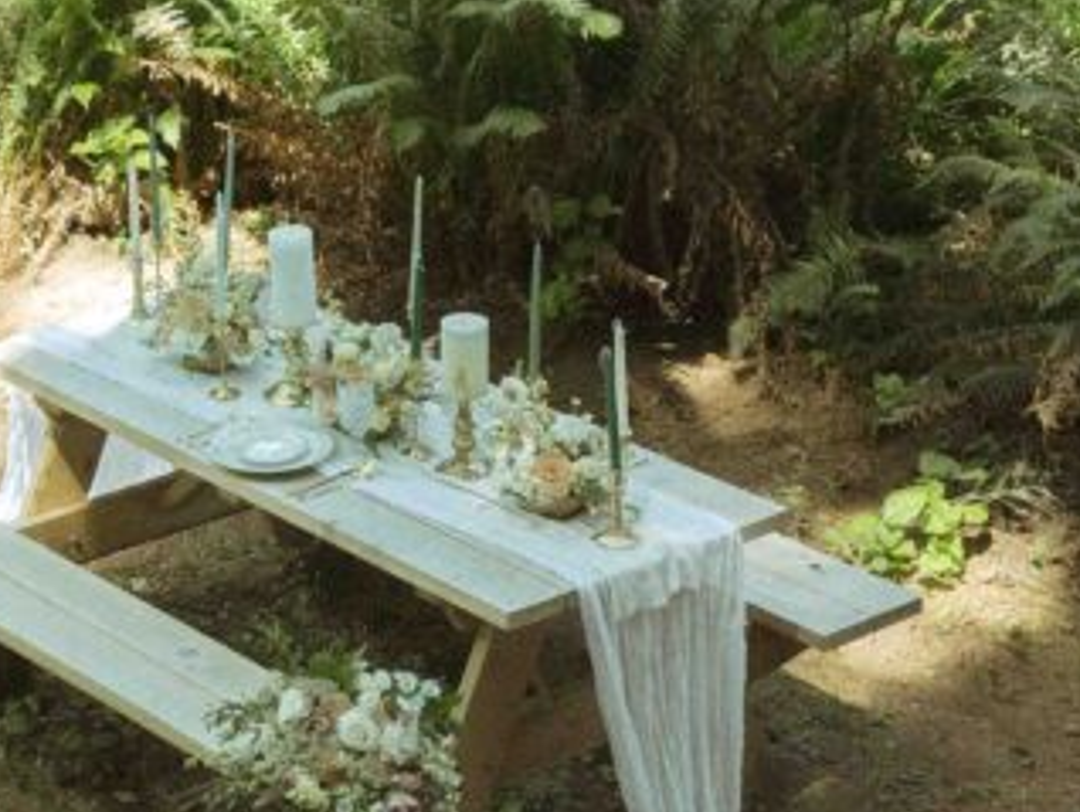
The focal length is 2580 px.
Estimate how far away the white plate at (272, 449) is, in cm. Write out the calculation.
Endpoints: (210, 448), (333, 448)
Real size ≈ 23.2 cm
Size in pixels = 333 - 210 = 123 px
Distance = focal length × real size / size in pixels = 2580 × 23.2 / 123 = 486.6 cm
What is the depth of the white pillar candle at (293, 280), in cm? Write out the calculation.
Endpoints: (290, 223), (290, 337)
Real size ≈ 23.4 cm
Size in pixels = 337 - 223 = 114 px
Distance = focal length × real size / size in pixels = 2580 × 23.4 / 114 = 529.6 cm
